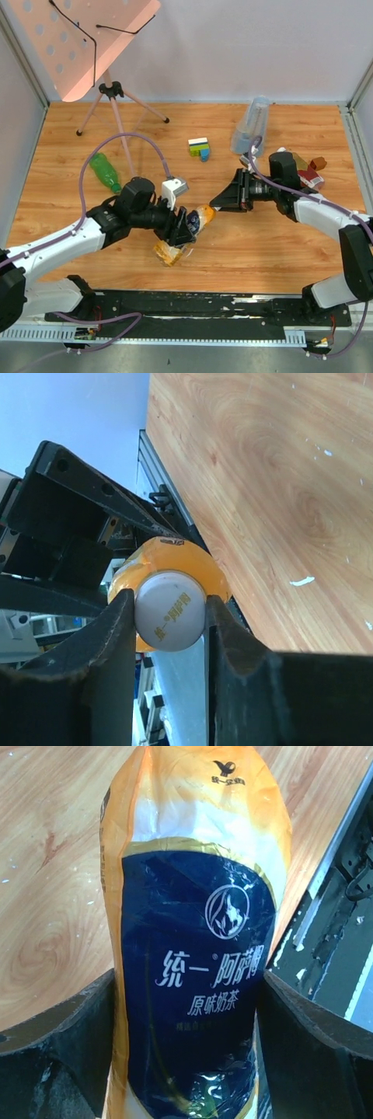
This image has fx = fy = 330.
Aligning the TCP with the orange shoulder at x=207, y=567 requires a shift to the right.
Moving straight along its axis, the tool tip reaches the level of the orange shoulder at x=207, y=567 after 1.6 cm.
